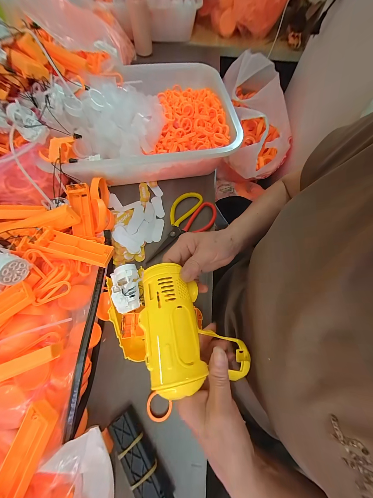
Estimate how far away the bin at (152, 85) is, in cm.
37.5
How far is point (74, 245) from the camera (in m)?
0.250
